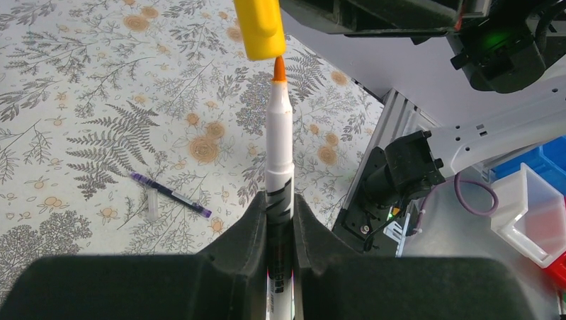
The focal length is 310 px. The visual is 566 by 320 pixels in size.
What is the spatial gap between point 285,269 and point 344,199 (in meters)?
0.42

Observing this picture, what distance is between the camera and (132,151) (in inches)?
16.45

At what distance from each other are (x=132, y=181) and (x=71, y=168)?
0.233 ft

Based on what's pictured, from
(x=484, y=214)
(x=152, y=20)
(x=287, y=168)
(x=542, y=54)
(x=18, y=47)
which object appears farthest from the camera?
(x=484, y=214)

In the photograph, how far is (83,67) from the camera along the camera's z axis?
448mm

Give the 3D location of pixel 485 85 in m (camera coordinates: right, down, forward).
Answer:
(0.156, -0.058, 0.231)

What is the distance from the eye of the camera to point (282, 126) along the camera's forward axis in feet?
0.30

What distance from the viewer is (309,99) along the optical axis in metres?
0.61

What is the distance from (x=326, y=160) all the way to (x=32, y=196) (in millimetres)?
419

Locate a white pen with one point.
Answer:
(279, 139)

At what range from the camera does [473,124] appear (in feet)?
1.31

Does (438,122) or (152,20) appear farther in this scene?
(438,122)

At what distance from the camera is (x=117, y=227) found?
14.40 inches

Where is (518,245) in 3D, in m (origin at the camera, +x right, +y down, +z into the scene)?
(0.471, 0.171, 0.596)

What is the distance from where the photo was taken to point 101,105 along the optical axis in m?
0.43

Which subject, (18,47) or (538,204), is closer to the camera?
(18,47)

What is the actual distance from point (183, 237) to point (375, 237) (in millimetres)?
303

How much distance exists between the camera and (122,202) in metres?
0.38
